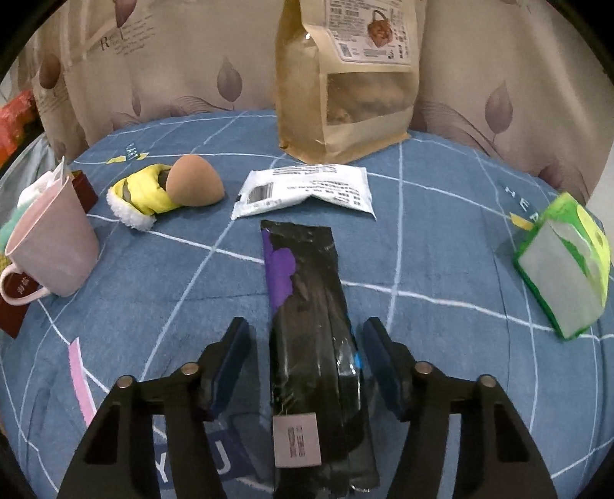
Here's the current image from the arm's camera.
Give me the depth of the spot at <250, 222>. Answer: 0.151 m
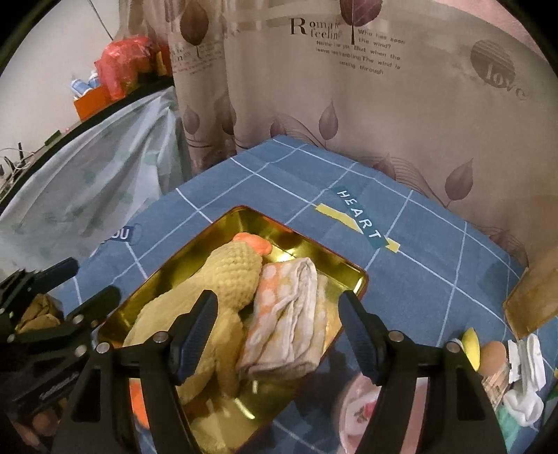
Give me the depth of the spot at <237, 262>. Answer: 0.201 m
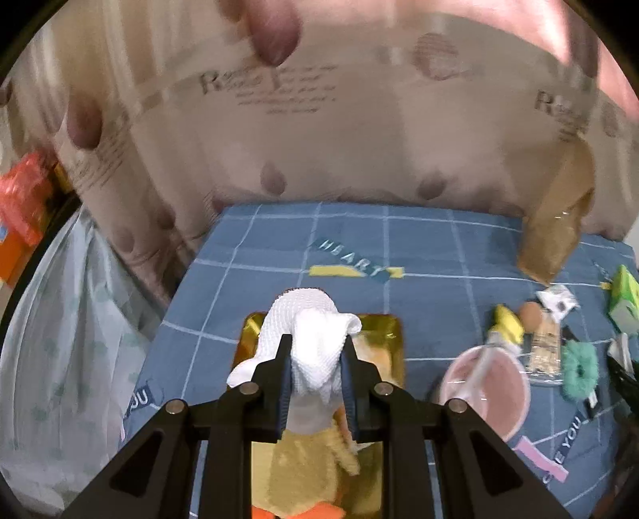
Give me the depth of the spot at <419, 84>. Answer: 0.253 m
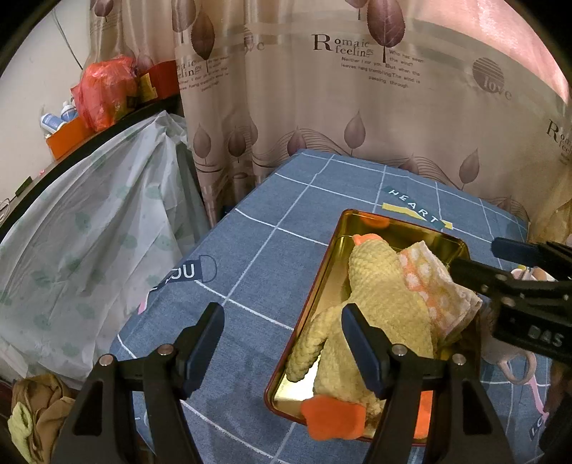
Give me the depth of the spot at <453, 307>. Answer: 0.151 m
